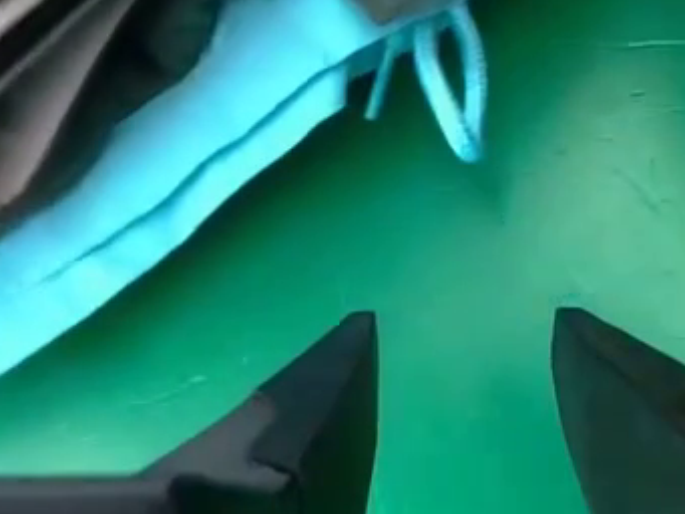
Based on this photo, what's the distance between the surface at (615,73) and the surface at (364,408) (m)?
About 0.131 m
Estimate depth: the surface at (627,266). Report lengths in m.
About 0.161 m
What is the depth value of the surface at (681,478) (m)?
About 0.065 m
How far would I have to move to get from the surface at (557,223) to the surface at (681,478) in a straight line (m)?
About 0.111 m
